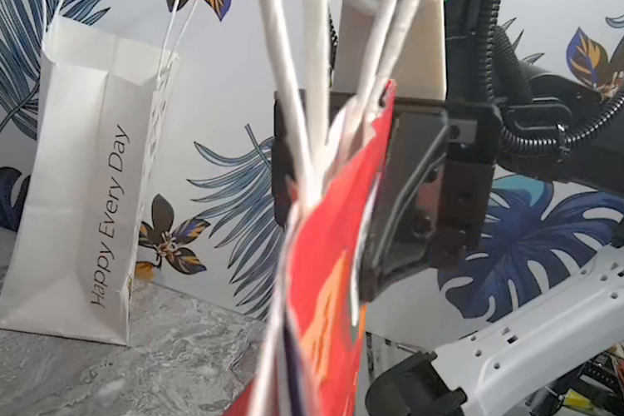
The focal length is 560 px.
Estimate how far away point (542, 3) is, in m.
0.620
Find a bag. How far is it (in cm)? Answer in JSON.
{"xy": [105, 75], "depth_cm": 53.2}
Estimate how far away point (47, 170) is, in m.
0.528
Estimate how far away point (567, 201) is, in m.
0.705
